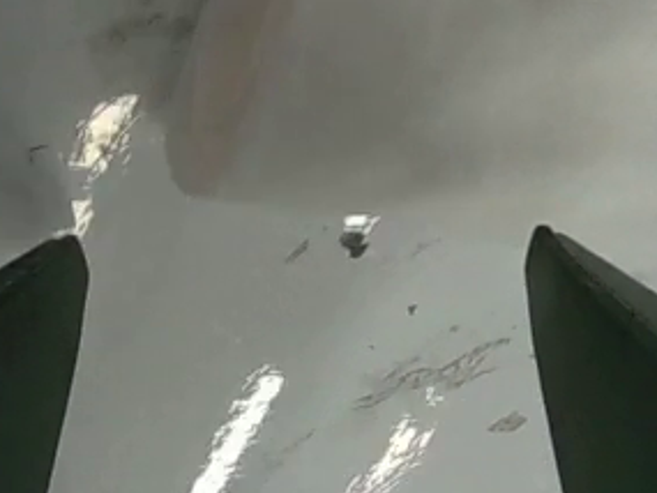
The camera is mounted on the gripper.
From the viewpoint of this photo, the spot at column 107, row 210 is 16 cm away.
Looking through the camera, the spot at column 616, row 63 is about 18 cm away.
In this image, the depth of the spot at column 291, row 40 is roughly 15 cm.
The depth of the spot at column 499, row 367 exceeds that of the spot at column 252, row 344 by 4 cm.
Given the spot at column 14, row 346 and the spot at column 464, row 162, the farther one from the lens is the spot at column 464, row 162.
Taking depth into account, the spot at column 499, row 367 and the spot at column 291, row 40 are 11 cm apart.
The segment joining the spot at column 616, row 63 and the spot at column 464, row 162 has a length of 4 cm.
